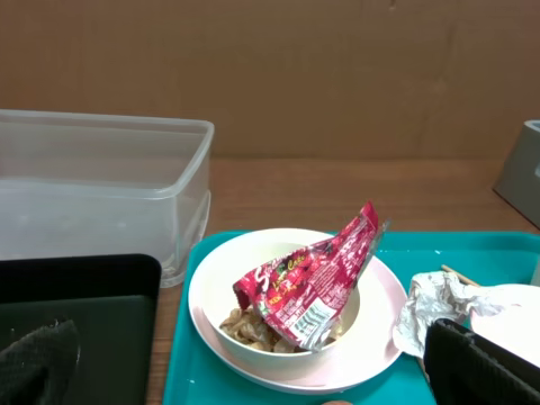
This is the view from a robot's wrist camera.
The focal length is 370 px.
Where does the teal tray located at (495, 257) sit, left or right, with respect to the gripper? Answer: right
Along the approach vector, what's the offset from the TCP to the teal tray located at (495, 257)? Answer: roughly 260 mm
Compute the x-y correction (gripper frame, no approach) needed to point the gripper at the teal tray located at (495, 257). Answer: right 264 mm, down 155 mm
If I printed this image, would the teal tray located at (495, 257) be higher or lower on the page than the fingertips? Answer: higher
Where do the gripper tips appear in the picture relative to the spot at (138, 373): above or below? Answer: above
